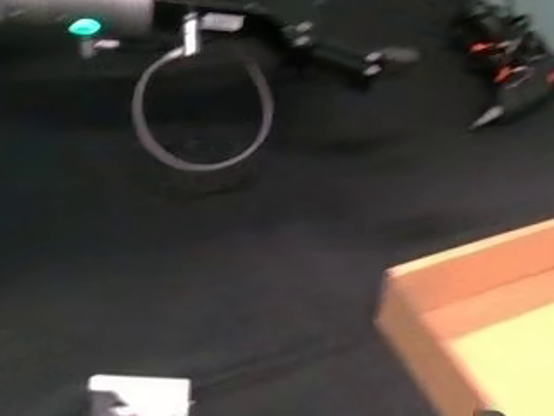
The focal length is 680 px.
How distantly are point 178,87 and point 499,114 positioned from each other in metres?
0.240

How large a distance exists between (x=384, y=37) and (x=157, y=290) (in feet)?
1.133

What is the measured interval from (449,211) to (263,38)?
0.161 meters

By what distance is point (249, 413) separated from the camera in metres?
0.311

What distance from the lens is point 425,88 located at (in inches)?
21.28

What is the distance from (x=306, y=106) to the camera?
50.2cm

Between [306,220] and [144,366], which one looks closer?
[144,366]

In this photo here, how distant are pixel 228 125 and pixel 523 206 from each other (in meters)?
0.206

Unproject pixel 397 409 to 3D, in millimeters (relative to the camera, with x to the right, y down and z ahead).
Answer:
(57, 95, 319)

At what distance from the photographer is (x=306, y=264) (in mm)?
384

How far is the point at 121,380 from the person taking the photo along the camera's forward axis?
27.8 cm

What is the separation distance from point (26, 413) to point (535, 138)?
39.3 centimetres

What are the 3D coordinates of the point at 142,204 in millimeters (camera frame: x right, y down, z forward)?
(-80, -2, 406)

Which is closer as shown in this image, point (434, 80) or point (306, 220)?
point (306, 220)

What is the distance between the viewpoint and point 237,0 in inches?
14.36

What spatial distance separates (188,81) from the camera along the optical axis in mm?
508

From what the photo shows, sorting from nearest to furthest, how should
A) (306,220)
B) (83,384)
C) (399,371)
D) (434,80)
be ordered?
(83,384)
(399,371)
(306,220)
(434,80)

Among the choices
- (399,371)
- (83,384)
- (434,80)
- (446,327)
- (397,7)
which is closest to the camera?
(83,384)

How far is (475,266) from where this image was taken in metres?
0.360

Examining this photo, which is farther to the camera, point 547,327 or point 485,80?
point 485,80

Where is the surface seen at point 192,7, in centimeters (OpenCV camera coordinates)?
(-4.5, -10.7, 36.1)

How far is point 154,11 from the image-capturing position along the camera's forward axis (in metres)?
0.363

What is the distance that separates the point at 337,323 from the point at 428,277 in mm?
53
